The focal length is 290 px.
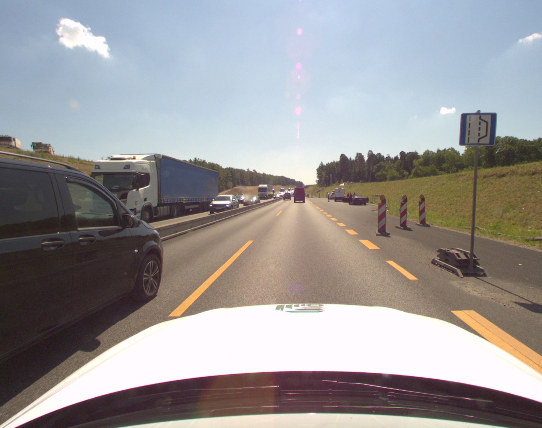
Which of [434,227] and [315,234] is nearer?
[315,234]

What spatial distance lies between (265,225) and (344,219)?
5.15 m

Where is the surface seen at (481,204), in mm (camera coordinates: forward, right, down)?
(16409, 12458, -507)

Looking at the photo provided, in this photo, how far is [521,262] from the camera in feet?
20.0

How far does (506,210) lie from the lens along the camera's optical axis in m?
13.9

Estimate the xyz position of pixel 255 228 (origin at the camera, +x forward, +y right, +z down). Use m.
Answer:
(13.60, -0.65, 0.64)

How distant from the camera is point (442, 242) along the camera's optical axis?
8778mm

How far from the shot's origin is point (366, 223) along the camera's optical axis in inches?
586

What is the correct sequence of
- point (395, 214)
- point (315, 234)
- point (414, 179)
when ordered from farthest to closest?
point (414, 179), point (395, 214), point (315, 234)

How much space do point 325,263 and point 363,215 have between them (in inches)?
574

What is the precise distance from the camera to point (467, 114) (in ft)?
16.6

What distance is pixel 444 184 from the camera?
25531 millimetres

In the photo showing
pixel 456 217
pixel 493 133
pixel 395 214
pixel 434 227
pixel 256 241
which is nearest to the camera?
pixel 493 133

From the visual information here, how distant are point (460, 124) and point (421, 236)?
5849mm

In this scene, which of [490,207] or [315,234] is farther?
[490,207]

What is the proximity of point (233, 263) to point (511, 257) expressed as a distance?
21.2 ft

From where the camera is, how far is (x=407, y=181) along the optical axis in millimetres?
38855

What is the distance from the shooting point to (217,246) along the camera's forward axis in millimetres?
8949

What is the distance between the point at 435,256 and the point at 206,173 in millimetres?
23814

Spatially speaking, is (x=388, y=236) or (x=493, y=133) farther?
(x=388, y=236)

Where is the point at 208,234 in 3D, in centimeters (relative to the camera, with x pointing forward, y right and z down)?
(1205, -244, 77)

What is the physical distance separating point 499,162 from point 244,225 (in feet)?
64.5

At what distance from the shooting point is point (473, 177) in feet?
69.8
